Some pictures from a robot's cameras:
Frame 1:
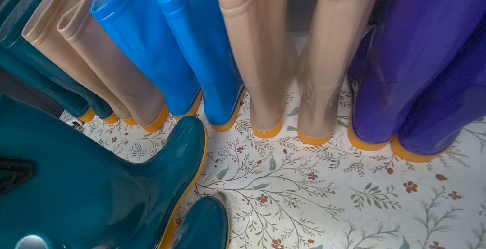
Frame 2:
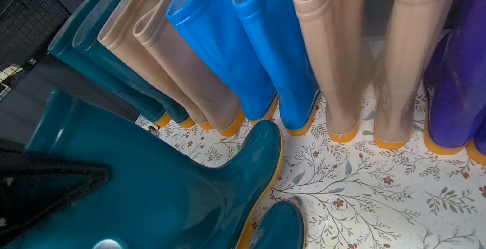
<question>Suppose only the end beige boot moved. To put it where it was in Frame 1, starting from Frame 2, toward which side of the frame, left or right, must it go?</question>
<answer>left</answer>
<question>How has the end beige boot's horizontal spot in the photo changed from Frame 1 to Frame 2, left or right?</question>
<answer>right</answer>
